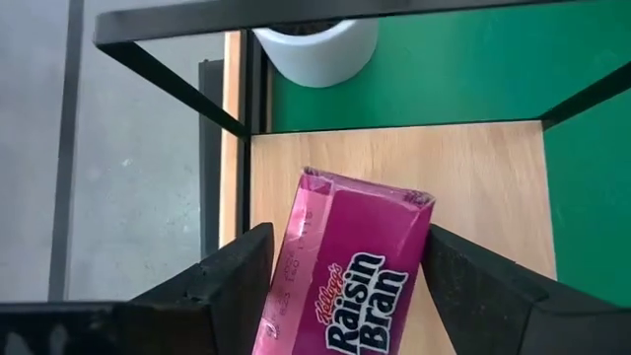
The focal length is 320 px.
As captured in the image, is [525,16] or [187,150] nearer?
[525,16]

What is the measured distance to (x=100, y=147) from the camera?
1.258m

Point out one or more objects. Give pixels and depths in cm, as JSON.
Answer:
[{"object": "pink carton", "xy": [356, 257], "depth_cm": 9.1}]

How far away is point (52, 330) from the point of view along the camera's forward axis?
3.5 centimetres

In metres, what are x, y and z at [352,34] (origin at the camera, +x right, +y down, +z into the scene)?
(0.023, -0.098, 0.212)

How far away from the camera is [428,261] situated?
3.81 inches

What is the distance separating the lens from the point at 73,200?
1.251 m

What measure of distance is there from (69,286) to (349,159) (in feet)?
4.778

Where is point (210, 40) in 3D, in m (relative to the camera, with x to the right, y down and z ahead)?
(-0.418, -0.542, 1.232)

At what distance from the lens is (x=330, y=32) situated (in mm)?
203

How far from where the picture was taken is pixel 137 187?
1.211 metres

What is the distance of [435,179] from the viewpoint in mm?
209

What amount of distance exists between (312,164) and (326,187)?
129 millimetres

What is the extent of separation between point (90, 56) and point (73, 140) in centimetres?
35.7

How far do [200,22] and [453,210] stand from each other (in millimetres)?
177

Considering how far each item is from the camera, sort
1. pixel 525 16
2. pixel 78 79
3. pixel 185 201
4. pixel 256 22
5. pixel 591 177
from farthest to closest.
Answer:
pixel 78 79, pixel 185 201, pixel 525 16, pixel 591 177, pixel 256 22

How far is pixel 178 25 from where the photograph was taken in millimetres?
98

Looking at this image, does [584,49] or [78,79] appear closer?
[584,49]
